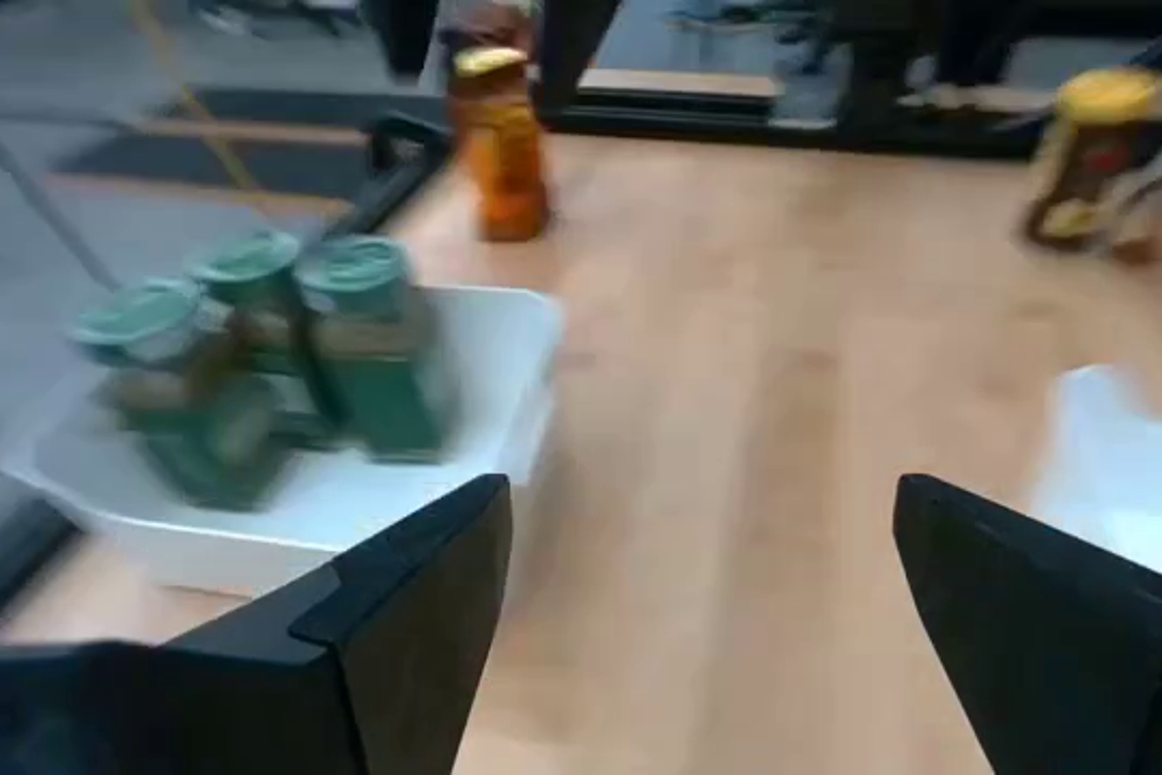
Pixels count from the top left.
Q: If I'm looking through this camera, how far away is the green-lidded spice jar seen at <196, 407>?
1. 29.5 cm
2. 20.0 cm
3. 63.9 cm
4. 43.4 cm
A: 1.
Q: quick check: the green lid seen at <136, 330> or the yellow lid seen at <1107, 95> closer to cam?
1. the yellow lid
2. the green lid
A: 2.
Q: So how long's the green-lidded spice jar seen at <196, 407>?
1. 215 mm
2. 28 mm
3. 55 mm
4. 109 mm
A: 4.
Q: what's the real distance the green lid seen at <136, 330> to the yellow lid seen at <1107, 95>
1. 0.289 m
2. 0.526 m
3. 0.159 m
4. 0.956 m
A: 2.
